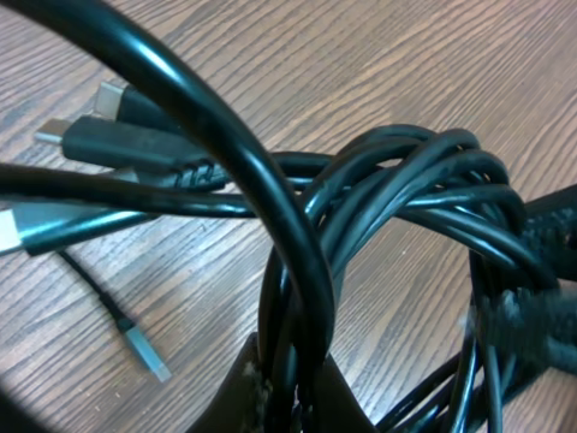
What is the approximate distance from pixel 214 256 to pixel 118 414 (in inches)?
4.45

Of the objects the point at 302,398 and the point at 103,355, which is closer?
the point at 302,398

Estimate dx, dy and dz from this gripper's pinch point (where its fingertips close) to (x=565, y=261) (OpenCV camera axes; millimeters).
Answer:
(87, -20, 25)

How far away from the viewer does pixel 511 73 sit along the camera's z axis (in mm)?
403

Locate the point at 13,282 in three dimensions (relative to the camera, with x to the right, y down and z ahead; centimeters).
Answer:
(-16.7, 4.0, 23.9)

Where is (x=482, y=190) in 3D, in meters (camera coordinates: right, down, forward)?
(0.047, -0.006, 0.093)

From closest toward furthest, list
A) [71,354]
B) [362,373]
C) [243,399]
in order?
[243,399]
[71,354]
[362,373]

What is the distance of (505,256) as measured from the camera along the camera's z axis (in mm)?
97

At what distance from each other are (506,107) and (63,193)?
0.429m

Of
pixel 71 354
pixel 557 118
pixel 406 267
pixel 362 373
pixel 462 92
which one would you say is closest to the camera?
pixel 71 354

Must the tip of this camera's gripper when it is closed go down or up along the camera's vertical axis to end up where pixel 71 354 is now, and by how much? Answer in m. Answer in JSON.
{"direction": "down", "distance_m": 0.050}

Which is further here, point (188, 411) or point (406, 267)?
point (406, 267)

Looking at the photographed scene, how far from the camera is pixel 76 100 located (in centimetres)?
27.2

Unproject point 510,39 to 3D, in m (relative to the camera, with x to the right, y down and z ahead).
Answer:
(0.239, -0.191, 0.414)

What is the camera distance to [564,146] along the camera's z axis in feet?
1.322

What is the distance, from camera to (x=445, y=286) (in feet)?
1.066

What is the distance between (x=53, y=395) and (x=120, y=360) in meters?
0.040

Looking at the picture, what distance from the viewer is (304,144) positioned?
31.6 centimetres

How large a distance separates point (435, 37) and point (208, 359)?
0.359 m

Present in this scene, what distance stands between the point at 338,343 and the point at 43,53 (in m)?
0.294

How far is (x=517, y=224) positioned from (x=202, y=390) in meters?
0.222

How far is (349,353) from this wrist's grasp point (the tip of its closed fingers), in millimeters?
211

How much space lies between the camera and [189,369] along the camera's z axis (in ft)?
0.841

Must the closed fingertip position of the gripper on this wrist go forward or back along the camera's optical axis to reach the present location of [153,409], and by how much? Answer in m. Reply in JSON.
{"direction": "forward", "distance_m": 0.150}

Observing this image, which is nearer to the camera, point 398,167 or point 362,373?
point 398,167

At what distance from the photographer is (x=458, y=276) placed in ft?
1.084

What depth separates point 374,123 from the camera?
0.340 metres
